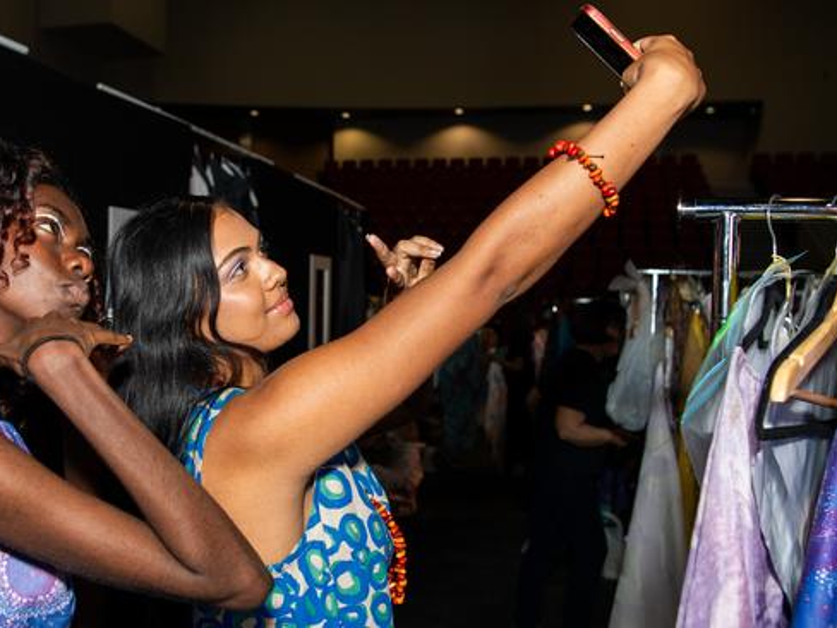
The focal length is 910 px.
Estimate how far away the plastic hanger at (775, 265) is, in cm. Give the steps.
Edges: (780, 197), (754, 346)
Real span ≈ 24.8 cm
Span in the image = √((780 − 754)² + (346 − 197)²) = 151 px
Distance from the camera = focal length × real span ÷ span in the image = 910 × 24.8 ÷ 151 = 149.5 cm
